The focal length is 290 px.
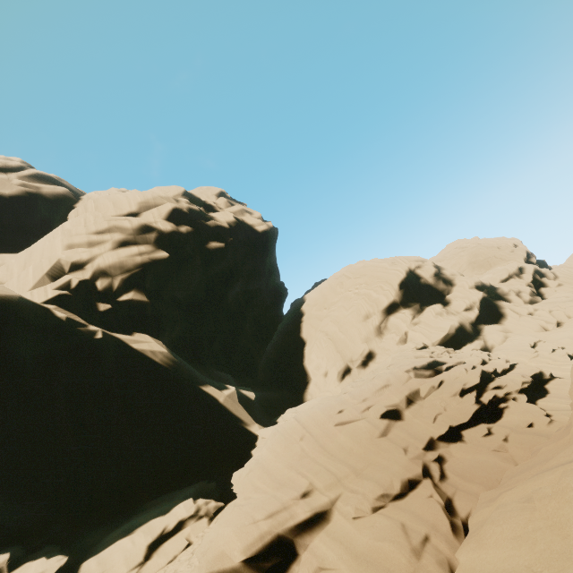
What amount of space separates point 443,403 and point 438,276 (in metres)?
18.4

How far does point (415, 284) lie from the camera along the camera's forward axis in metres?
26.2

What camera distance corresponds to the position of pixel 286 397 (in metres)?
22.2

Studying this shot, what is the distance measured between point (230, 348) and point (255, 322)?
661 centimetres

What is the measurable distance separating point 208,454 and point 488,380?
14.7 m

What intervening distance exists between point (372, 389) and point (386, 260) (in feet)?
61.7

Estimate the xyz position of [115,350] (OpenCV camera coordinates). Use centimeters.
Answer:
(-1022, 382, 1708)

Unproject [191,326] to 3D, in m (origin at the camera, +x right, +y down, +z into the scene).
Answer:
(-8.24, 3.44, 24.75)

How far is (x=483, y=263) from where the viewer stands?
41438mm

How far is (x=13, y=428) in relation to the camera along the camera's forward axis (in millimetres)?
13453

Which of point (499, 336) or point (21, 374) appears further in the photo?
point (499, 336)

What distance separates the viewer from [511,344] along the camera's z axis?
2052 centimetres

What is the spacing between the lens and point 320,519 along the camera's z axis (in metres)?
8.74

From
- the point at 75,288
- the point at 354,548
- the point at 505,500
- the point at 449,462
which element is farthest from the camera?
the point at 75,288

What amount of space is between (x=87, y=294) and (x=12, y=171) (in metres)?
29.9

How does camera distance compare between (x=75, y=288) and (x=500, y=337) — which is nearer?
(x=75, y=288)

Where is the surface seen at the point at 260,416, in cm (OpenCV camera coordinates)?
(-175, 861, 1894)

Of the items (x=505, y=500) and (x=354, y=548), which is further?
(x=354, y=548)

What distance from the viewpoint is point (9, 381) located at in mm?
13719

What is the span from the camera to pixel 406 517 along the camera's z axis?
8.54 m

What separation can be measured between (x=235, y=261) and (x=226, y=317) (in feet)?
21.5

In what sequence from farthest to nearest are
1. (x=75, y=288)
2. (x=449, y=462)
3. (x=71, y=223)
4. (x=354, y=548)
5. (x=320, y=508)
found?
(x=71, y=223), (x=75, y=288), (x=449, y=462), (x=320, y=508), (x=354, y=548)

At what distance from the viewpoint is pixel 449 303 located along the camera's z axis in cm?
2609
